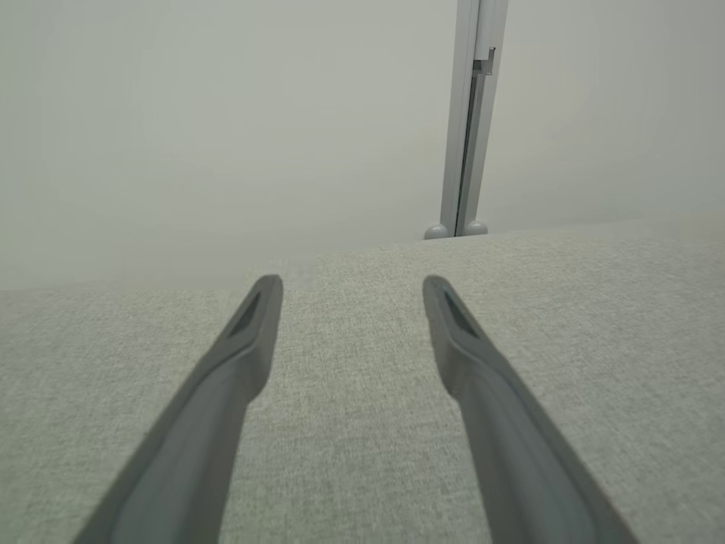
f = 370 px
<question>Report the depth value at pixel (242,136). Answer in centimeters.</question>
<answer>51.7 cm</answer>
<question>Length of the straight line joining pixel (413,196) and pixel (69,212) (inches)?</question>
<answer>20.5 in</answer>
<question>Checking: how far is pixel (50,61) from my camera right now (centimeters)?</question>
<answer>43.6 cm</answer>
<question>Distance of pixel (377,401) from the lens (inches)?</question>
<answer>6.5 in</answer>
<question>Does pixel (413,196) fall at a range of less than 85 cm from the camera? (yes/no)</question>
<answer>yes</answer>
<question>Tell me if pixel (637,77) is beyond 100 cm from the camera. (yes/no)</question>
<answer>no</answer>
